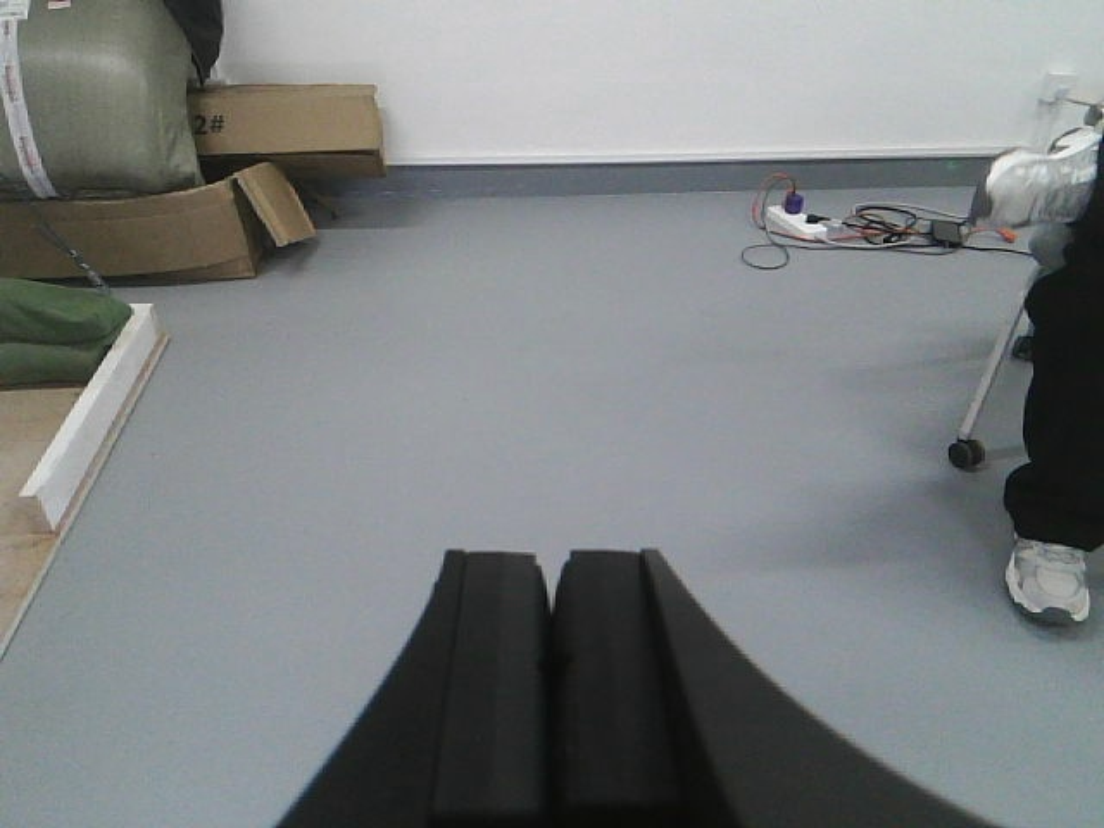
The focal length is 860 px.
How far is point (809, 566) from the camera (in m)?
1.40
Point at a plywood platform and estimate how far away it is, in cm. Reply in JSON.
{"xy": [71, 430], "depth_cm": 152.0}
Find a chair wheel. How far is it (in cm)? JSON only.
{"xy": [963, 452], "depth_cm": 161.0}
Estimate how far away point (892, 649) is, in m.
1.26
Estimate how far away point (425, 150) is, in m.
2.69
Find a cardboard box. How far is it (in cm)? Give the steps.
Position in the image: (319, 130)
Opposite edges: (287, 85), (287, 173)
Span in the image = 173 - 85 = 88 px
Physical span: about 25.3 cm
Distance = focal length * physical span / span in the image = 860 * 25.3 / 88 = 247.2 cm
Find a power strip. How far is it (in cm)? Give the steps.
Position in the image: (784, 223)
Opposite edges: (767, 216), (825, 231)
Span in the image = sqrt((825 - 767)^2 + (231 - 216)^2) = 60 px
Physical span: about 17.9 cm
Distance = focal length * physical span / span in the image = 860 * 17.9 / 60 = 256.6 cm
